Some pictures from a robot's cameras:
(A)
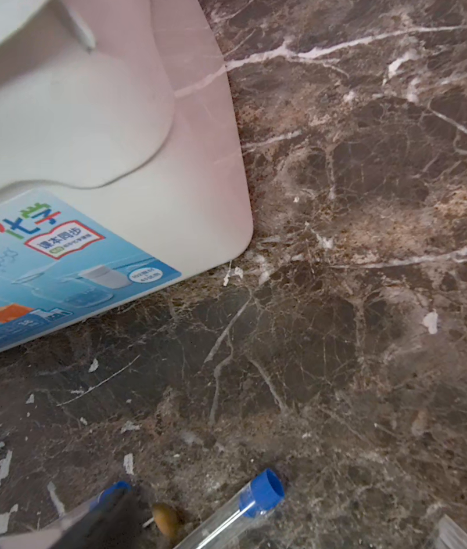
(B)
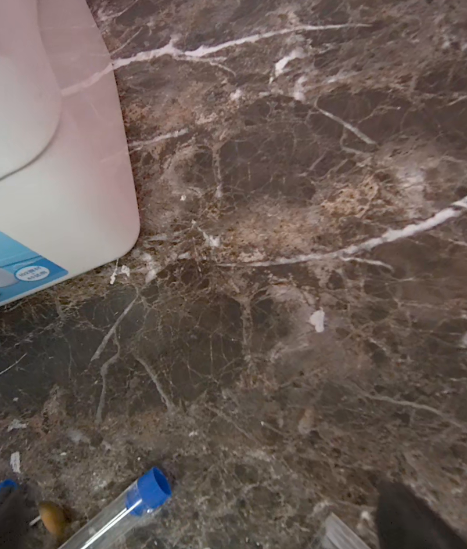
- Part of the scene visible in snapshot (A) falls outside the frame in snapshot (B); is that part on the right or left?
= left
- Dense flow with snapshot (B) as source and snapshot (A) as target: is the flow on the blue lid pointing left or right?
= right
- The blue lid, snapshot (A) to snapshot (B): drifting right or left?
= left
